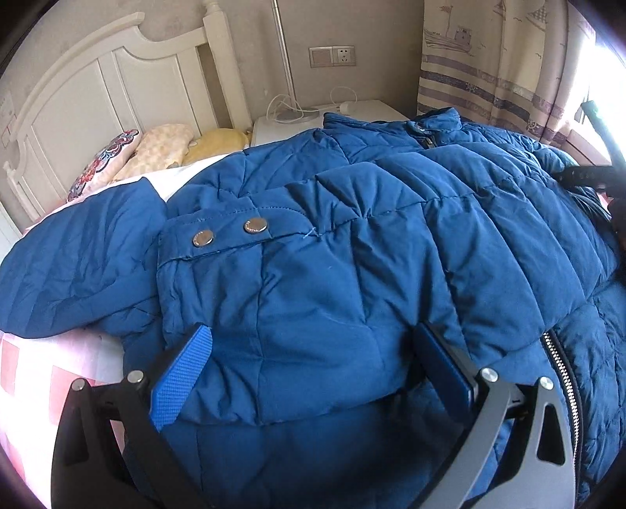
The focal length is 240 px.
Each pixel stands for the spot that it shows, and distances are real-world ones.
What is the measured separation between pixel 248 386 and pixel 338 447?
0.163 feet

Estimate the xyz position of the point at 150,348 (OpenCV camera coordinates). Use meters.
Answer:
(-0.097, 0.053, 0.114)

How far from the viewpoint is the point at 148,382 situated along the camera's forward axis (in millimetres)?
61

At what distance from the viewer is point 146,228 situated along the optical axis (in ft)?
0.53

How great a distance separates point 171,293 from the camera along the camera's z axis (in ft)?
0.39

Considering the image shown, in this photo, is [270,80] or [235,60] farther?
[270,80]

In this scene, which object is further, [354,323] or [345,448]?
[354,323]

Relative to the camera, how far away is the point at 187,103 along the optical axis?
0.65 m

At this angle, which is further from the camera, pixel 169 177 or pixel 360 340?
pixel 169 177

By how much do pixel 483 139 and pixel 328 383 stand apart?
1.032 feet

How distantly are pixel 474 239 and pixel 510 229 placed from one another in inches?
1.43

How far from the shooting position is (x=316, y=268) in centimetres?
12.3

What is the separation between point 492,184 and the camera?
5.95 inches

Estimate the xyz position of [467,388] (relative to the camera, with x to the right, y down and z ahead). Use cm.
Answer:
(5.2, 4.3, 6.0)

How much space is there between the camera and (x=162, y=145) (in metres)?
0.59

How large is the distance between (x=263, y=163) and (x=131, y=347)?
0.19m

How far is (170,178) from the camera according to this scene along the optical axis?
24.8cm
